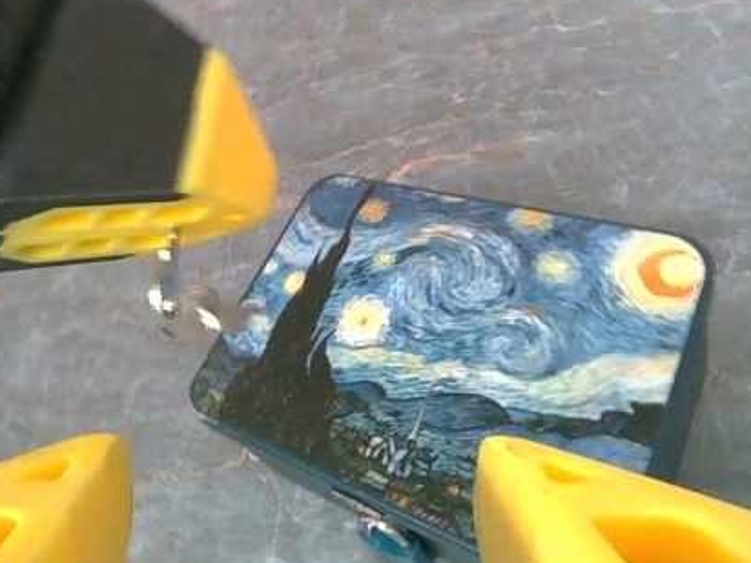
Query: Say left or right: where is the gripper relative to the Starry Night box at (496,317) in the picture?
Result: left
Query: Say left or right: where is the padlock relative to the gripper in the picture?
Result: right
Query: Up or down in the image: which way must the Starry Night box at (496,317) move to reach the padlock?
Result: down
